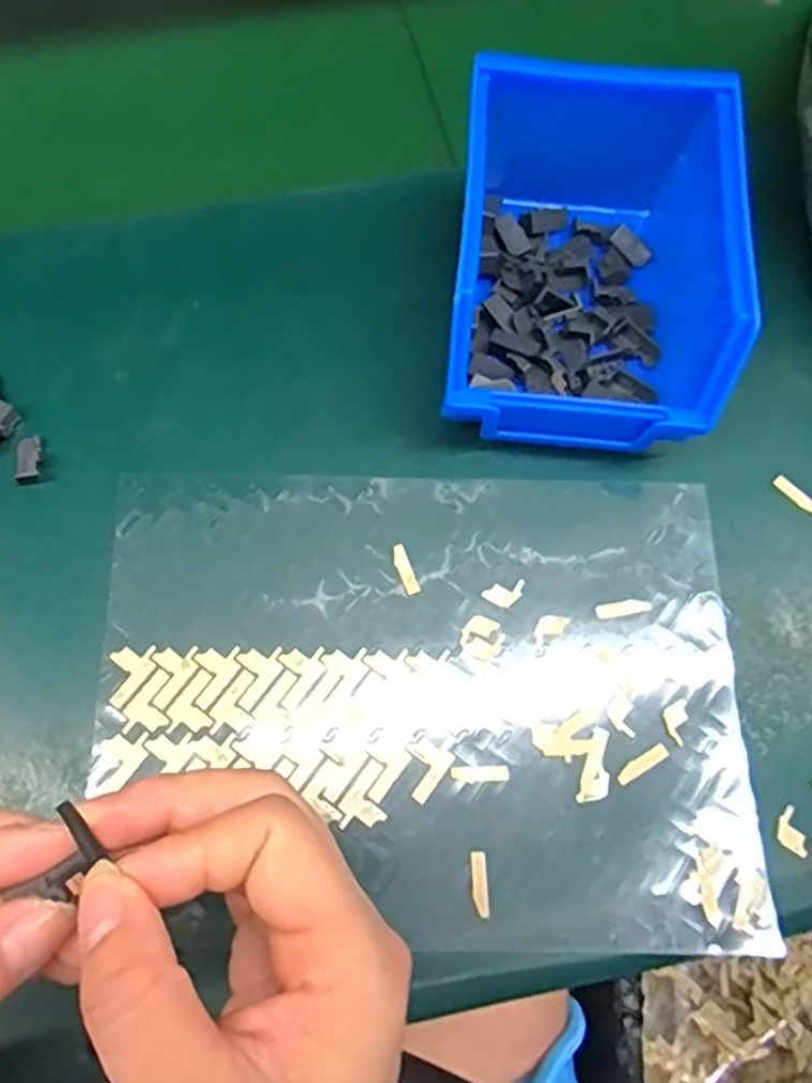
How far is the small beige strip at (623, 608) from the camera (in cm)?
31.8
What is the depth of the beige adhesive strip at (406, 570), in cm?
32.0
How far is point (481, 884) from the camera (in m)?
0.281
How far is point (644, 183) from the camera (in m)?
0.288
